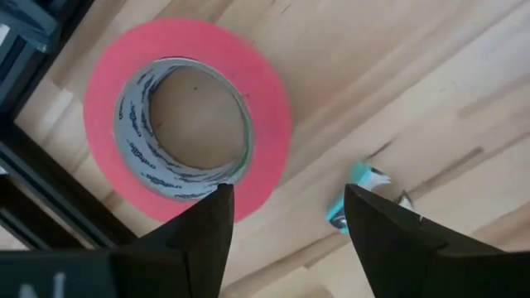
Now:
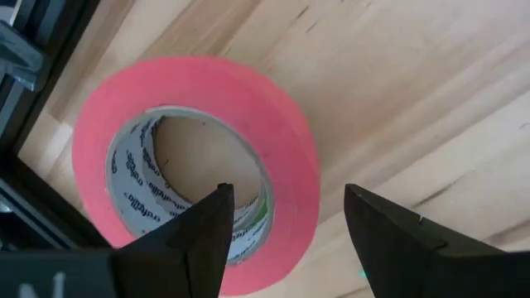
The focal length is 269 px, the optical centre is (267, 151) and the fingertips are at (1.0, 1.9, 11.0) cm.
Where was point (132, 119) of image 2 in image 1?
[142, 69]
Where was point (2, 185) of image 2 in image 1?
[3, 149]
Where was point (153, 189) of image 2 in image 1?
[148, 145]
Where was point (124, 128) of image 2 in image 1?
[134, 77]
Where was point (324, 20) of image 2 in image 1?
[295, 3]
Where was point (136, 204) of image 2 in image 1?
[136, 151]
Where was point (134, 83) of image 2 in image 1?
[145, 38]
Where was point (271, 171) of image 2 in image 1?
[252, 110]
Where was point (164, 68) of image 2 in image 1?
[171, 26]
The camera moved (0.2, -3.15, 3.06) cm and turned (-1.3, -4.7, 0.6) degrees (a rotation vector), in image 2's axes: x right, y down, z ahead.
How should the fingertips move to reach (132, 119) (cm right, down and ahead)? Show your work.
In image 1: (142, 69)
Lens distortion: small
With the camera's turn undone = (142, 69) rotated by (1.3, 4.7, -0.6) degrees = (166, 66)
Disparity in y = 66 - 119 = -53 px
Pixels from centre = 66 - 151 = -85 px
Depth = (focal length * move down - pixels from centre * move ahead) / disparity = (269 * (-3.15) - (-85) * 3.06) / (-53) = (-847.35 - (-260.1)) / (-53) = -587.25 / (-53) = 11.1 cm
Right of the camera = (x - centre x) * depth / focal length = (132 - 267) * 11.1 / 269 = -5.6 cm
Down from the camera = (y - centre y) * depth / focal length = (119 - 151) * 11.1 / 269 = -1.3 cm
Offset = (right, down, depth) - fingertips = (-5.6, -1.3, 11.1) - (1.0, 1.9, 11.0) = (-6.6, -3.2, 0.1) cm
Between the fingers? no
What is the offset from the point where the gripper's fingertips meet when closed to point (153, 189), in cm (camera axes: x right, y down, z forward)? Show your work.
In image 1: (148, 145)
Lens distortion: small
With the camera's turn undone = (148, 145) rotated by (1.3, 4.7, -0.6) degrees = (173, 140)
Disparity in y = 140 - 189 = -49 px
Pixels from centre = 140 - 151 = -11 px
Depth = (focal length * move down - pixels from centre * move ahead) / disparity = (269 * (-3.15) - (-11) * 3.06) / (-49) = (-847.35 - (-33.66)) / (-49) = -813.69 / (-49) = 16.6 cm
Right of the camera = (x - centre x) * depth / focal length = (153 - 267) * 16.6 / 269 = -7.0 cm
Down from the camera = (y - centre y) * depth / focal length = (189 - 151) * 16.6 / 269 = 2.3 cm
Offset = (right, down, depth) - fingertips = (-7.0, 2.3, 16.6) - (1.0, 1.9, 11.0) = (-8.0, 0.4, 5.6) cm
Between the fingers? no
